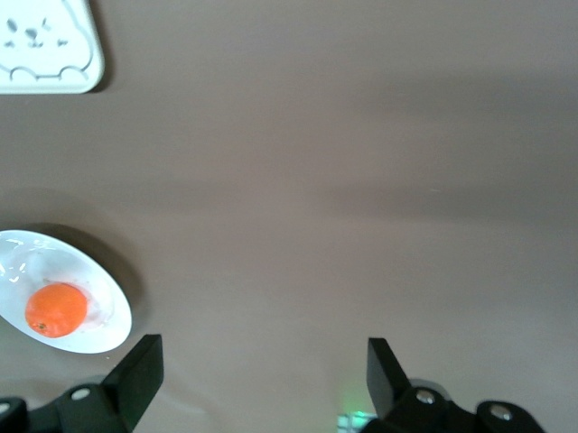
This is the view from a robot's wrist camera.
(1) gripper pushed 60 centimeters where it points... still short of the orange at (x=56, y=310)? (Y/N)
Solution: N
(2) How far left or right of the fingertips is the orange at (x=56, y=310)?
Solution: That's 29.2 centimeters left.
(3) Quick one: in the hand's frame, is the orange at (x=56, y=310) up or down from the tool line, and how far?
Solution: It's 9.4 centimeters down.
